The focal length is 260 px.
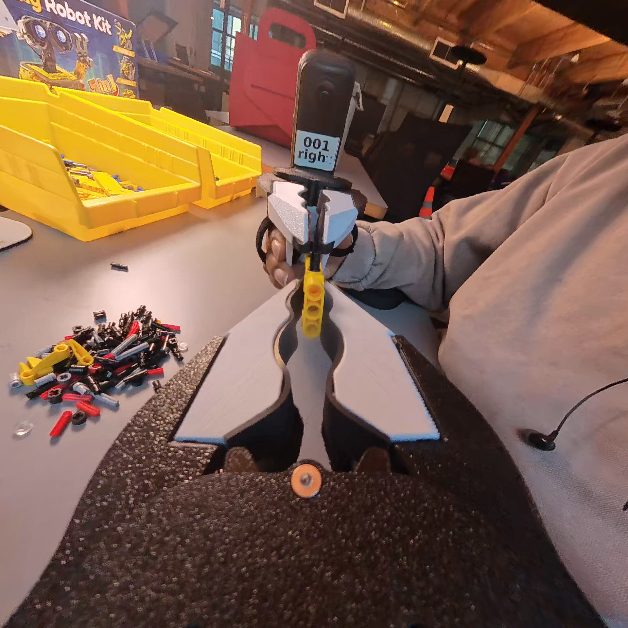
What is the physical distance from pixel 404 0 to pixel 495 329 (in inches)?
284.53

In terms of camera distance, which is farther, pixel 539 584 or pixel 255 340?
pixel 255 340

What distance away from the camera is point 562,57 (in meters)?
4.590

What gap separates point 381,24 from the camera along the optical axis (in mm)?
4763

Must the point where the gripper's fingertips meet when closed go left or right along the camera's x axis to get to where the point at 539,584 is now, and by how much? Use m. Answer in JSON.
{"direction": "right", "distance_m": 0.035}

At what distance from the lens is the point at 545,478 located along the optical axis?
0.633 feet

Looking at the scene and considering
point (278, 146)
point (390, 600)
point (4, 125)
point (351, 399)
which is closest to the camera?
point (390, 600)

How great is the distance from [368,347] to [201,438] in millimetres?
57

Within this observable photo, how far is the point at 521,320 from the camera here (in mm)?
245

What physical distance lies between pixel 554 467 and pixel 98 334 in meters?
0.367

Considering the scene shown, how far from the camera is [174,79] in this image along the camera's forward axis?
29.26 inches

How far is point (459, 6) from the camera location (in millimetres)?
4419

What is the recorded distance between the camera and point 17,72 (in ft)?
1.308

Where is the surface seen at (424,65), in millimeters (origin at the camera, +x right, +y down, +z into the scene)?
(2100, -4705, 4997)

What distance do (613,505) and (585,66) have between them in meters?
7.569

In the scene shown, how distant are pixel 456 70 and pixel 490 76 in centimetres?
69.0

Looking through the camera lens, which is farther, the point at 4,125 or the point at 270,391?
the point at 4,125

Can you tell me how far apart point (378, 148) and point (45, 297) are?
154.2 cm

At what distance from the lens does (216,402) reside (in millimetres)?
72

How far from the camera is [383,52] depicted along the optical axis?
494.2 cm

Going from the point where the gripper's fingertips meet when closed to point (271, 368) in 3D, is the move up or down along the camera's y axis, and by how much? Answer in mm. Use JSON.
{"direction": "down", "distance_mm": 32}

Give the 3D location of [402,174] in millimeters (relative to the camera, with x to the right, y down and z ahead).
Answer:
(397, -628, 1185)

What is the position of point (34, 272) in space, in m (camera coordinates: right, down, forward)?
(-0.272, -0.040, 0.257)

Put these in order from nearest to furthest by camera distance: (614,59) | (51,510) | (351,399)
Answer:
1. (351,399)
2. (51,510)
3. (614,59)

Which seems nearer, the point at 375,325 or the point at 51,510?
the point at 375,325

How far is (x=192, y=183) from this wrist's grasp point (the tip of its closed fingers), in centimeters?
39.2

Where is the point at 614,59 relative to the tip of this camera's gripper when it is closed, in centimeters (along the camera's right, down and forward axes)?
(472.9, -399.3, 399.9)
